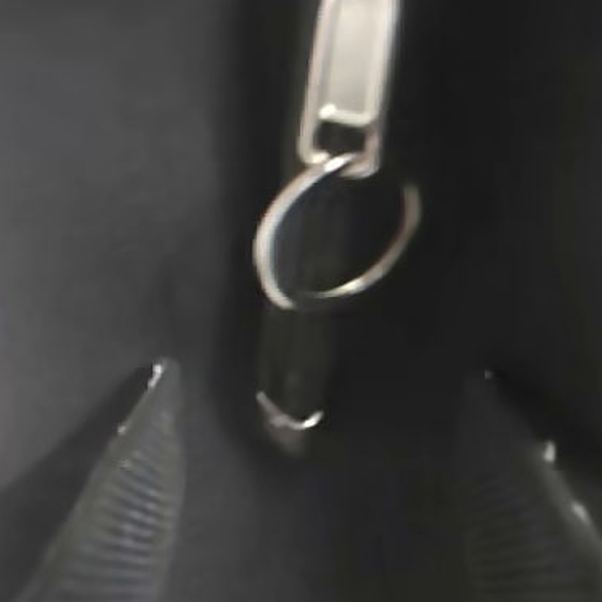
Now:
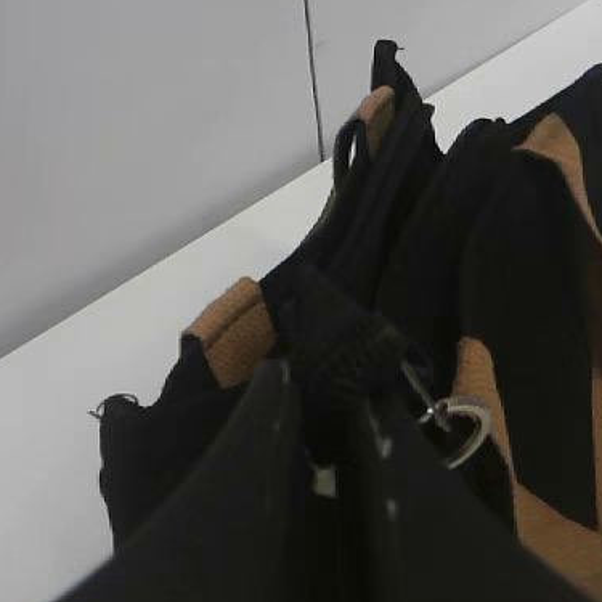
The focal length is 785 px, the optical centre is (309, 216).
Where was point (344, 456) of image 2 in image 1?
on the gripper
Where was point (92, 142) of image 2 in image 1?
out of view
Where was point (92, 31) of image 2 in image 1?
out of view
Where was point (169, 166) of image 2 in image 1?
out of view
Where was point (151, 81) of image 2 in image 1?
out of view
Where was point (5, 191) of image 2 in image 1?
out of view
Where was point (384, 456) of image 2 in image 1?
on the gripper
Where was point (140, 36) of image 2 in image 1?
out of view
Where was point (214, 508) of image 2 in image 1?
on the gripper
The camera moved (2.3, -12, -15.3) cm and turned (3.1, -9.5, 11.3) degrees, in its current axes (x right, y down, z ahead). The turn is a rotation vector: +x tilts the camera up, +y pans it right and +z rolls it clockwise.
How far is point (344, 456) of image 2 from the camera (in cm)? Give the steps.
Same point in image 1: it moves with the camera, so can't triangulate
Estimated depth ≈ 9.3 cm
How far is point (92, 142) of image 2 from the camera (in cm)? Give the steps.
Same point in image 1: out of view, so can't triangulate
Estimated depth ≈ 47.1 cm
